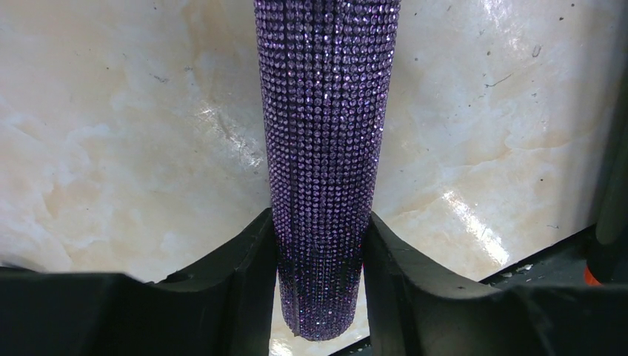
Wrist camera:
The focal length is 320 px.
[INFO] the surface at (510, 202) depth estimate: 5.8 in
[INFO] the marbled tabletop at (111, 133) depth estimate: 5.3 in
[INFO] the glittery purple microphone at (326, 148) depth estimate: 3.7 in
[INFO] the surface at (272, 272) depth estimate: 3.1 in
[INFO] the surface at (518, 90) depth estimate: 4.8 in
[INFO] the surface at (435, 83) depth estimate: 4.8 in
